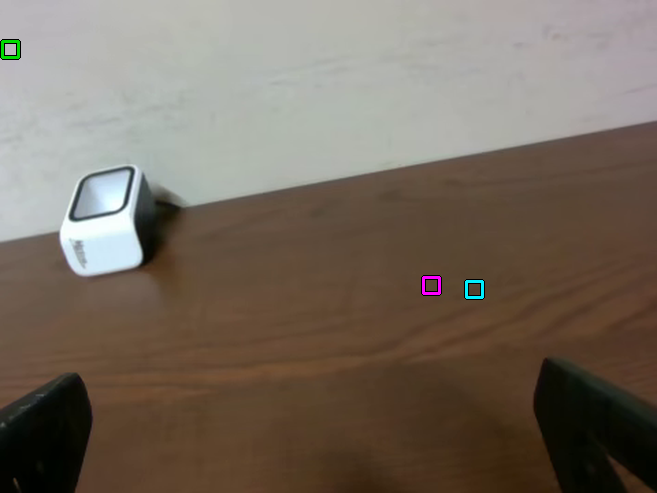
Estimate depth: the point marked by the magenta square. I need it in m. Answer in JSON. {"estimate_m": 0.381}
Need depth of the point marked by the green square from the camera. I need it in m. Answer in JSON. {"estimate_m": 0.504}
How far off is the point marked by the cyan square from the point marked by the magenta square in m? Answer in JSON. {"estimate_m": 0.034}
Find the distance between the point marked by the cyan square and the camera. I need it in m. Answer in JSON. {"estimate_m": 0.367}
